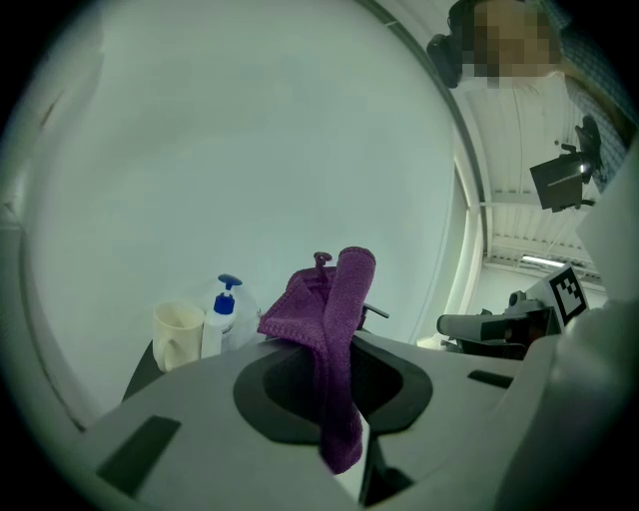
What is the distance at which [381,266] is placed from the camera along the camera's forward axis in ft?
1.529

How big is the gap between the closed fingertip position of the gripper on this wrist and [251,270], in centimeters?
22.1

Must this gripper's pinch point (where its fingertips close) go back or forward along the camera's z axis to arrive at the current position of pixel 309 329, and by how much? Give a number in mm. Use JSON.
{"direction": "back", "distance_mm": 26}

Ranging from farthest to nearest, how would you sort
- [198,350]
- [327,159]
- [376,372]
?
[327,159]
[198,350]
[376,372]

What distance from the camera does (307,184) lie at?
0.304 metres

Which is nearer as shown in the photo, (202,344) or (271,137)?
(202,344)

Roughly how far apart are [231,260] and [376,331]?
0.541m

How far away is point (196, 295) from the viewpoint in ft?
0.744

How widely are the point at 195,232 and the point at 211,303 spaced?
0.136 meters

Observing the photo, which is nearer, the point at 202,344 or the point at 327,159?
the point at 202,344

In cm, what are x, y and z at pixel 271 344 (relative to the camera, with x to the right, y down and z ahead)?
(-3.0, 5.2, 7.8)

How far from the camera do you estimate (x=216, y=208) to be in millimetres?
227

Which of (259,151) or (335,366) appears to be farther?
(259,151)

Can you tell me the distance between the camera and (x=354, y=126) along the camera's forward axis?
34.0 cm

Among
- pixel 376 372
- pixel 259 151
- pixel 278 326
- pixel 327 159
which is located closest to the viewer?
pixel 376 372

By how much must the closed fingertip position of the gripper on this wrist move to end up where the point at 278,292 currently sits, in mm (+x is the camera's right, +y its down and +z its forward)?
(-101, 26, 199)

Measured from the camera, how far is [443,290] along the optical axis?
1517 millimetres

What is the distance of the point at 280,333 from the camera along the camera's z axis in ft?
0.269

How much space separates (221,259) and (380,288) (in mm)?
461

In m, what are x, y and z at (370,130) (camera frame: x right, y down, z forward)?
(0.149, -0.384, 0.369)

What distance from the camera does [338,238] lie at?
1.195 ft

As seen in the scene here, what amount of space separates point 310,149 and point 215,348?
0.428 meters

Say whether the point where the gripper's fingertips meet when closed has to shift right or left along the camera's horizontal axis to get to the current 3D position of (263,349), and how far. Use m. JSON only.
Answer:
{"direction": "left", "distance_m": 0.040}

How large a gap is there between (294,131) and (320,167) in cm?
10.0

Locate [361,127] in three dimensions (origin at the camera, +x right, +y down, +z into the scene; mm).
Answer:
(116, -375, 352)

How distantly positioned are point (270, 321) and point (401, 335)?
795mm

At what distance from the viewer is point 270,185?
267 millimetres
